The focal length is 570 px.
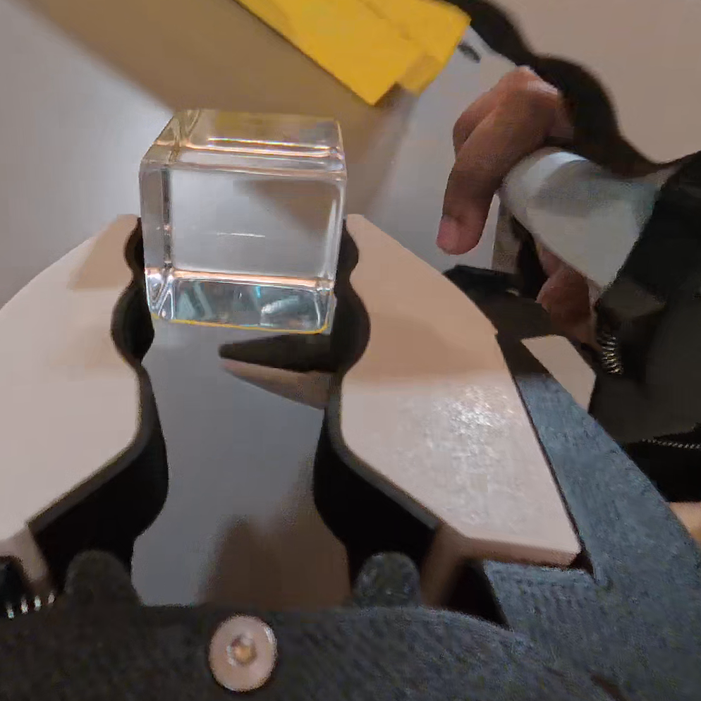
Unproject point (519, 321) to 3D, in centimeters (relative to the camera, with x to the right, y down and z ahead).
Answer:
(4.0, -0.9, 15.0)

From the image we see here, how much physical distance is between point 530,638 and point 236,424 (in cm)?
14.7

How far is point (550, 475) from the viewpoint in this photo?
0.078 meters

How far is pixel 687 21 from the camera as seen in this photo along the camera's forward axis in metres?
0.107

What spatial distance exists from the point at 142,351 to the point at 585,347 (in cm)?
11.7

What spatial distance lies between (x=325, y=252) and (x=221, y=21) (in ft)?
0.938

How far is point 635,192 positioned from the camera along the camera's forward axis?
0.477 feet

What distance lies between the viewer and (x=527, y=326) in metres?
0.149

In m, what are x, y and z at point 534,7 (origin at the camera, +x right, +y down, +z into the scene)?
(0.032, -0.061, 0.099)

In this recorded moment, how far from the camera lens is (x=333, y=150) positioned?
0.358ft

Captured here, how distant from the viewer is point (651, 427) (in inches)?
6.62

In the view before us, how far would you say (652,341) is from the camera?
14.9 cm

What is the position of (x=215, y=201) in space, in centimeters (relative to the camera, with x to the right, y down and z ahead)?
(-2.5, -2.8, 10.1)

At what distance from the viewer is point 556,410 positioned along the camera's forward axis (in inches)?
3.40

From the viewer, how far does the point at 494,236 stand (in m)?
0.369
